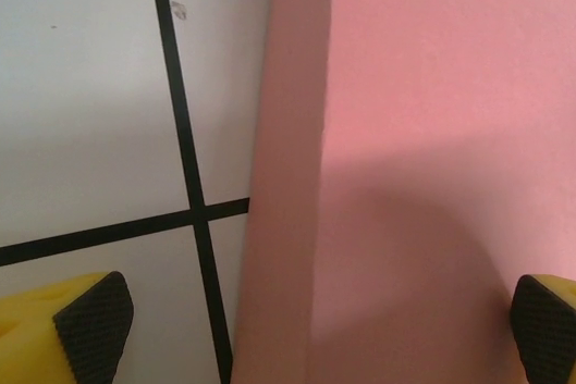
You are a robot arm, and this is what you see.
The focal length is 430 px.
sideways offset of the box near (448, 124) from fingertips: 3 cm right.
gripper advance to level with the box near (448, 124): 3 cm.
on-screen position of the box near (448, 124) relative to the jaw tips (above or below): Above.
